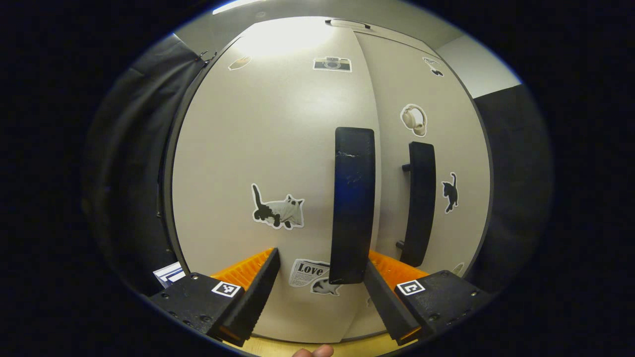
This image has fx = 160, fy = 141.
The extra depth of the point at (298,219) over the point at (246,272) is 2 in.
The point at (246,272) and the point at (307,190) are 4 in apart.
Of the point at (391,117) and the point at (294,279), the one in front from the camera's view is the point at (294,279).
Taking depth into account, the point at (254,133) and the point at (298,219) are 4 in apart.
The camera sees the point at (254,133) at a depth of 6 in.
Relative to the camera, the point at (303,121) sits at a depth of 6 in.
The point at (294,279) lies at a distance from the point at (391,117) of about 9 in.
